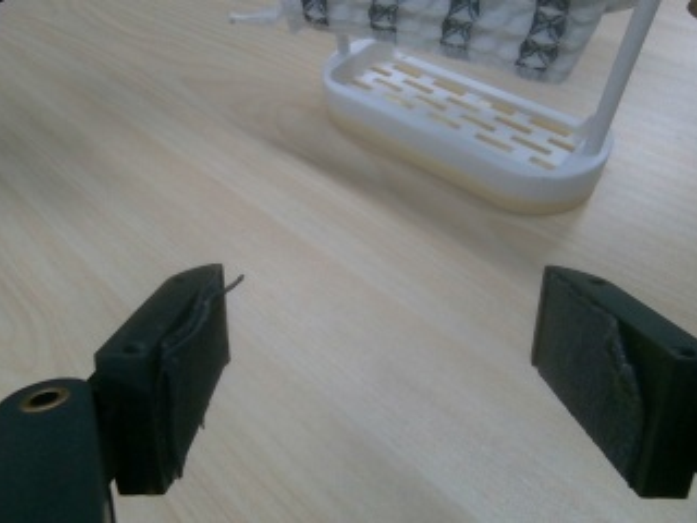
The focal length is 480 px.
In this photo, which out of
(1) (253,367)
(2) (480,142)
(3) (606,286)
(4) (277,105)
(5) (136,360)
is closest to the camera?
(5) (136,360)

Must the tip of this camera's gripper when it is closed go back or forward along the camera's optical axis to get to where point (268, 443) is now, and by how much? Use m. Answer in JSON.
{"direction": "forward", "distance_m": 0.066}

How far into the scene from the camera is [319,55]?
1.122 ft

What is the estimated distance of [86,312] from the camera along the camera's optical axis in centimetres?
22.3

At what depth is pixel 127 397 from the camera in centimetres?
6.4

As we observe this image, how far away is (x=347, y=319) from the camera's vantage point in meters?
0.208

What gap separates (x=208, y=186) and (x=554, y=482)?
0.219 m

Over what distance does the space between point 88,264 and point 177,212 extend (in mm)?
53

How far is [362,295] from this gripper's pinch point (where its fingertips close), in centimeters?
10.2

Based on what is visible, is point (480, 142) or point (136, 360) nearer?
point (136, 360)

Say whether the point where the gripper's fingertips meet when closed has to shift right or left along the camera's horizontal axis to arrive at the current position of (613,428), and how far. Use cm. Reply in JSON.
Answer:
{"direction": "right", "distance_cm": 3.7}

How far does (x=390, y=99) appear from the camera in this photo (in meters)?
0.280

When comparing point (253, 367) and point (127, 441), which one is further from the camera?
point (253, 367)

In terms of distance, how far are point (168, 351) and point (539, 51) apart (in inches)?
7.38

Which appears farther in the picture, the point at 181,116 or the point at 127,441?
the point at 181,116

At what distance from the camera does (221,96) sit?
1.058 feet

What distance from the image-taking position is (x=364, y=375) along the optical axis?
191mm

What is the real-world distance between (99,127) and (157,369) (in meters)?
0.307

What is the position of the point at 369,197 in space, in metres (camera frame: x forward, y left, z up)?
(0.251, -0.011, 0.034)

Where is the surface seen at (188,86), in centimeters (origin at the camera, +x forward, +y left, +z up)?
(33.6, 11.5, 12.6)

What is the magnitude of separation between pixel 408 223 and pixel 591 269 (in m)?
0.085

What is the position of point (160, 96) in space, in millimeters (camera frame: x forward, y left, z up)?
(331, 133, 117)

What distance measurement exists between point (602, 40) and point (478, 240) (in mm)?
195

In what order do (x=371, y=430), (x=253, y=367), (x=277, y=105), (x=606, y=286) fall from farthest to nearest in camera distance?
(x=277, y=105) > (x=253, y=367) > (x=371, y=430) > (x=606, y=286)

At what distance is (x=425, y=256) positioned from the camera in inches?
8.83

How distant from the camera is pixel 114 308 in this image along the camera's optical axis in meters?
0.223

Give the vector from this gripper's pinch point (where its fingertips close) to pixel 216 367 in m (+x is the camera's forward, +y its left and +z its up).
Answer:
(-0.022, 0.031, -0.014)
